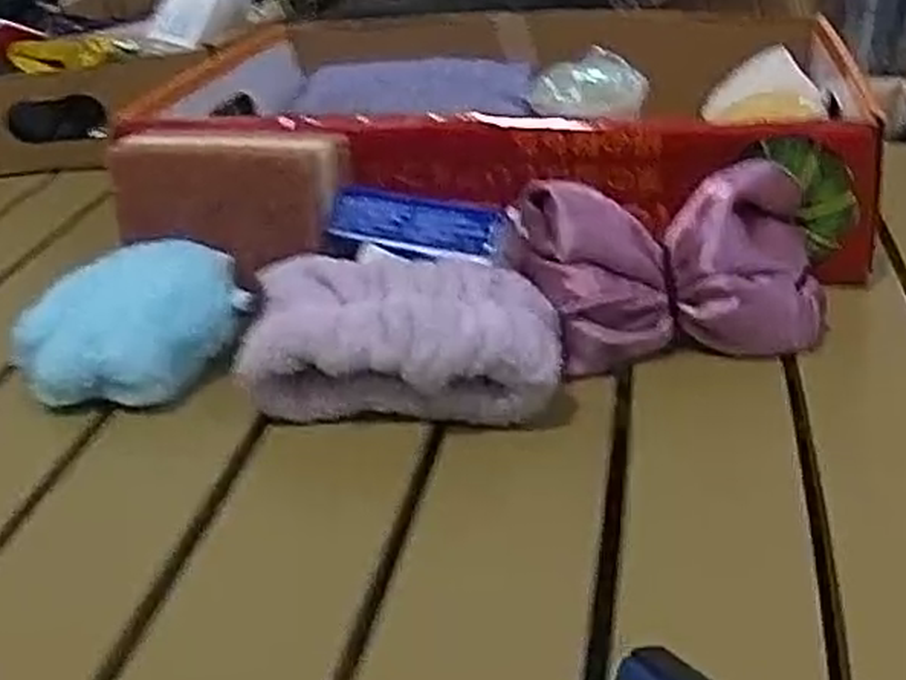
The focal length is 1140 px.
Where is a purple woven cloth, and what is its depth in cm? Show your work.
Pixel: (442, 343)
Endpoints: (245, 337), (558, 344)
Apparent span = √((558 - 245)² + (344 - 337)²) = 313 px
True span ≈ 10.1 cm
Distance = focal length · true span / apparent span = 1140 · 10.1 / 313 = 36.8 cm
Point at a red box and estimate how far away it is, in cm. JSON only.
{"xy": [654, 156], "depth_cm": 41.9}
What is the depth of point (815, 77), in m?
0.559
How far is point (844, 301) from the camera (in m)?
0.412
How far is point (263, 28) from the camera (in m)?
0.703
